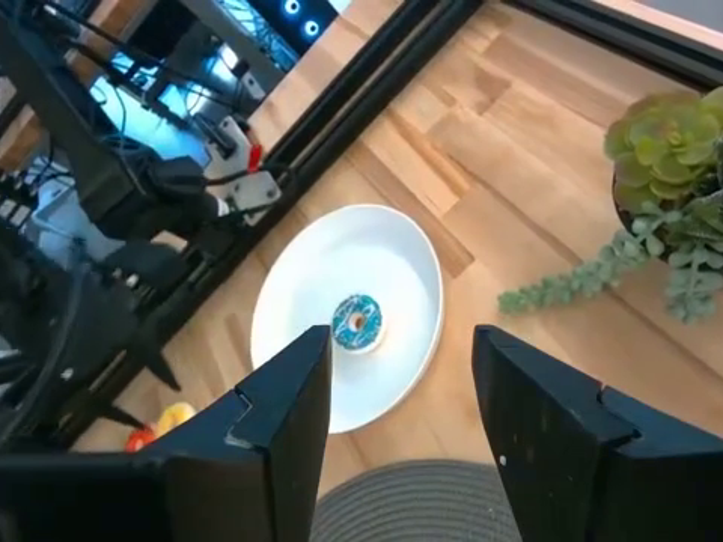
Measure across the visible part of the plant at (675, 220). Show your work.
Actual span ≈ 12.4 cm
Endpoints: (661, 96), (687, 322)
Apparent span = √((687 − 661)² + (322 − 96)²) = 227 px
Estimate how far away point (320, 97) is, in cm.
52.4
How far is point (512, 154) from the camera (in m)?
0.388
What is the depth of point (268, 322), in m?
0.452
